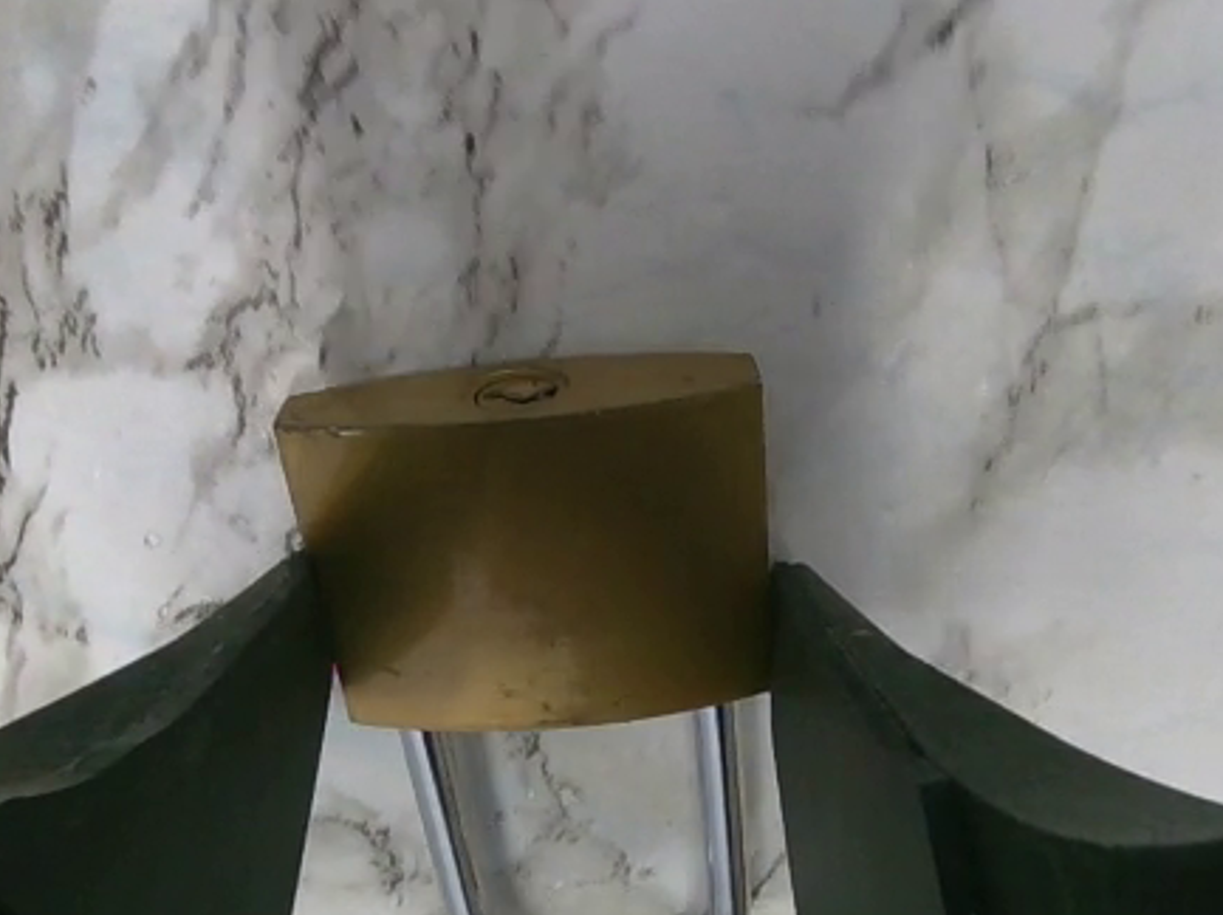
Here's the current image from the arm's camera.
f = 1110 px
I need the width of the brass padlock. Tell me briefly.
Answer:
Around 55 mm, I'd say.
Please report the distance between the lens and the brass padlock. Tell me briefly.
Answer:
Close to 127 mm.
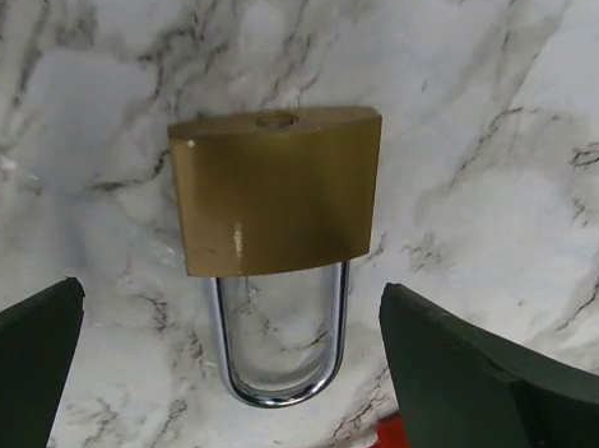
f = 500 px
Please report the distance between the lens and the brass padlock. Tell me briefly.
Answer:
Close to 131 mm.
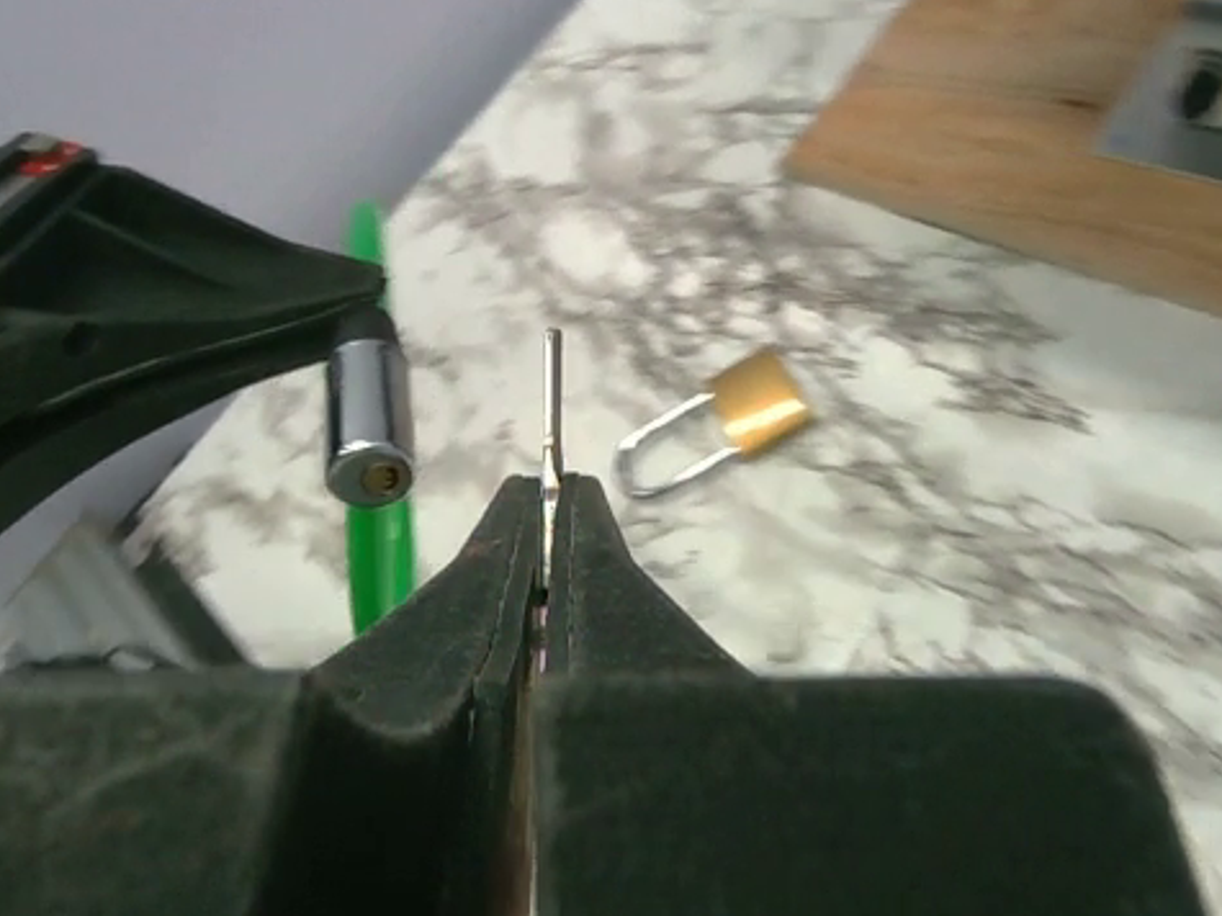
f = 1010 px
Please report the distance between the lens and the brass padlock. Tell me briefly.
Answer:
Close to 558 mm.
